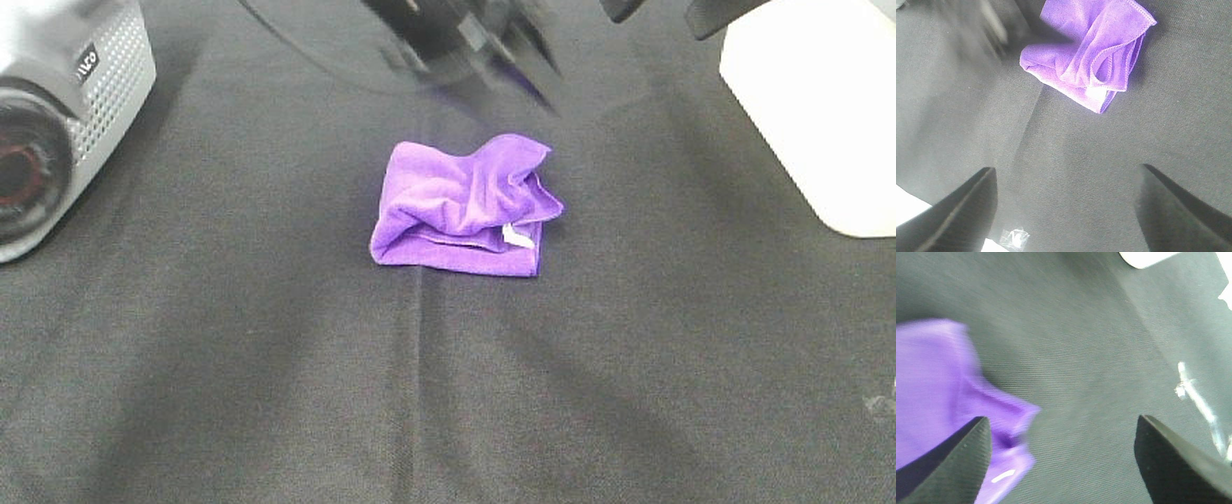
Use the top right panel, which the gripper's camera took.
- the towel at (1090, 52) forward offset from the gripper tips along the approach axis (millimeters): 207
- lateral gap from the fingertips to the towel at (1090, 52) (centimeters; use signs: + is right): 3.5
